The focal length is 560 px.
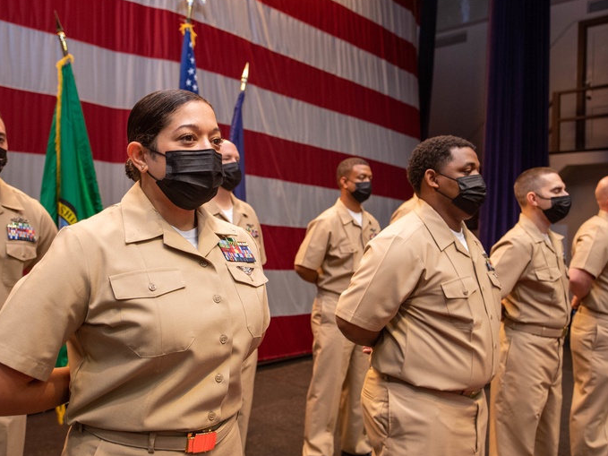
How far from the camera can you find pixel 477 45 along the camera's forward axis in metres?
9.58

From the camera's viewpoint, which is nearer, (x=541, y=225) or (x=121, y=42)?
(x=541, y=225)

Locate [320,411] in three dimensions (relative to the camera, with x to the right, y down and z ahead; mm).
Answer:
(83, 964, 2906)

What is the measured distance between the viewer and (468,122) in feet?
31.7

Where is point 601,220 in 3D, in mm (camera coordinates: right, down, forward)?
(1537, -36, 2924)

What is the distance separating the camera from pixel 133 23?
419 cm

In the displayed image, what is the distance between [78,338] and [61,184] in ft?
6.96

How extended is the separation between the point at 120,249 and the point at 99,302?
0.34 ft

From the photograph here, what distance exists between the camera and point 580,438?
2.75 metres

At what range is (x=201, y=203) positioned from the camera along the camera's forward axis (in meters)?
1.12

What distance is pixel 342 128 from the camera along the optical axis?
594cm

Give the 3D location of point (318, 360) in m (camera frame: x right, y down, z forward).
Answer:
(0.08, 0.73, 3.04)

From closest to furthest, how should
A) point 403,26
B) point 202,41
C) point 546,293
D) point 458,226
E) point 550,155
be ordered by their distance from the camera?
point 458,226 < point 546,293 < point 202,41 < point 403,26 < point 550,155

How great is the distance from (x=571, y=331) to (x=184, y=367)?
246 centimetres

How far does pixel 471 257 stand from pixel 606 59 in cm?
837

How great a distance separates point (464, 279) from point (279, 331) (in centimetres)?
375

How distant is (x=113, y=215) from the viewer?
105 centimetres

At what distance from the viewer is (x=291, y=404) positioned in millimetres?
4049

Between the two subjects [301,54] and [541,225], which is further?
[301,54]

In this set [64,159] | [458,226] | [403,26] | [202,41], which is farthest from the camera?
[403,26]

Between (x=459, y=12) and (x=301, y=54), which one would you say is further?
(x=459, y=12)

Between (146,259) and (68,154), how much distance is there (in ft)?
7.31

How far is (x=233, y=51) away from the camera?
491 centimetres
